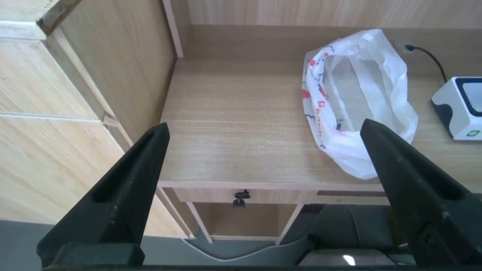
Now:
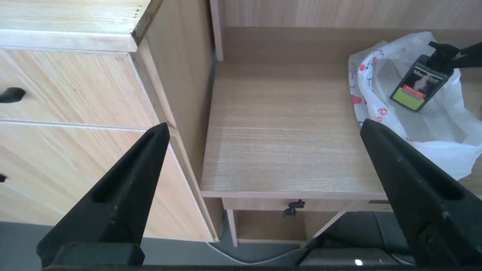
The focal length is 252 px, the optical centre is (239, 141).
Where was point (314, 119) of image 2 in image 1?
[264, 112]
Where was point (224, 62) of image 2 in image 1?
[184, 58]
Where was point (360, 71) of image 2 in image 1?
[310, 67]
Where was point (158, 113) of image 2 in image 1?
[90, 102]
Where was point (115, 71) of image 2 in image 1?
[35, 60]
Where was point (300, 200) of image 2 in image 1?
[245, 190]
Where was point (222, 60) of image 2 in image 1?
[182, 57]
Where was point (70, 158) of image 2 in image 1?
[21, 149]
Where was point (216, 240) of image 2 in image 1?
[191, 237]
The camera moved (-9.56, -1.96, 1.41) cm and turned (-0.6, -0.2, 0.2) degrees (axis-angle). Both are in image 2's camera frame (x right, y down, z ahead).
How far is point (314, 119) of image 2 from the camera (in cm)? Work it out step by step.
Match in image 1: (264, 112)
Lens distortion: small
With the camera's turn undone = (264, 112) rotated by (0.6, 0.2, -0.2) degrees = (265, 109)
Parallax in x = 265 − 314 = -49 px
Pixels from centre = 265 − 239 = 26 px
Depth = (focal length × move right − pixels from centre × move ahead) / parallax = (252 × (-9.56) − 26 × 1.41) / (-49) = (-2409.12 − 36.66) / (-49) = -2445.78 / (-49) = 49.9 cm
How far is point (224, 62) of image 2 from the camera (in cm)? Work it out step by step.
Match in image 1: (184, 58)
Lens distortion: small
With the camera's turn undone = (184, 58) rotated by (0.6, 0.2, -0.2) degrees = (184, 55)
Parallax in x = 184 − 224 = -40 px
Pixels from centre = 184 − 239 = -55 px
Depth = (focal length × move right − pixels from centre × move ahead) / parallax = (252 × (-9.56) − (-55) × 1.41) / (-40) = (-2409.12 − (-77.55)) / (-40) = -2331.57 / (-40) = 58.3 cm
